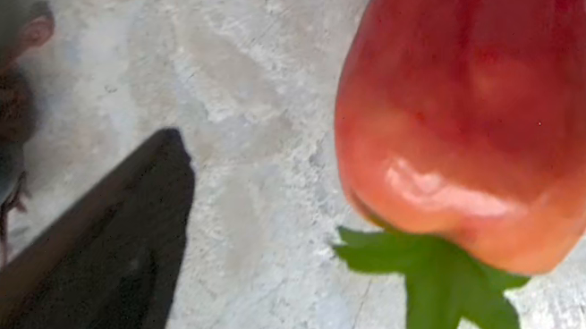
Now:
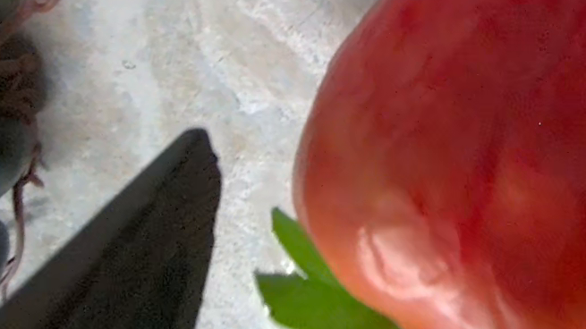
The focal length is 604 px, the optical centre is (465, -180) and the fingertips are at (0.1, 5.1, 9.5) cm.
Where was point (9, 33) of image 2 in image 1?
[5, 67]
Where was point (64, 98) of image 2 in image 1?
[50, 126]
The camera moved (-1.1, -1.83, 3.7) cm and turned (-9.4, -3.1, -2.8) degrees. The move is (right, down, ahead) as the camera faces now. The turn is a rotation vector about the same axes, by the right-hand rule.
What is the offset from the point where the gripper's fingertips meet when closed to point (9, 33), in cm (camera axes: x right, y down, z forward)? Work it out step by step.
Same point in image 1: (5, 67)
Lens distortion: small
Corrected for the turn = (5, 67) rotated by (9.4, 3.1, 2.8) degrees = (66, -69)
Parallax in y = -69 - 33 = -102 px
Pixels from centre = -69 - (-180) = 111 px
Depth = (focal length * move down - pixels from centre * move ahead) / parallax = (604 * (-1.83) - 111 * 3.7) / (-102) = (-1105.32 - 410.7) / (-102) = -1516.02 / (-102) = 14.9 cm
Right of the camera ≈ -11.3 cm
Down from the camera ≈ 4.9 cm
From the fingertips = (right, down, depth) - fingertips = (-11.3, 4.9, 14.9) - (0.1, 5.1, 9.5) = (-11.4, -0.2, 5.4) cm
Between the fingers? no
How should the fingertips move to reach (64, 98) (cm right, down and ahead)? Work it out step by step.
Same point in image 1: (50, 126)
Lens distortion: small
Corrected for the turn = (50, 126) rotated by (9.4, 3.1, 2.8) degrees = (109, -15)
Parallax in y = -15 - 98 = -113 px
Pixels from centre = -15 - (-180) = 165 px
Depth = (focal length * move down - pixels from centre * move ahead) / parallax = (604 * (-1.83) - 165 * 3.7) / (-113) = (-1105.32 - 610.5) / (-113) = -1715.82 / (-113) = 15.2 cm
Right of the camera ≈ -10.1 cm
Down from the camera ≈ 6.6 cm
From the fingertips = (right, down, depth) - fingertips = (-10.1, 6.6, 15.2) - (0.1, 5.1, 9.5) = (-10.2, 1.5, 5.7) cm
Between the fingers? no
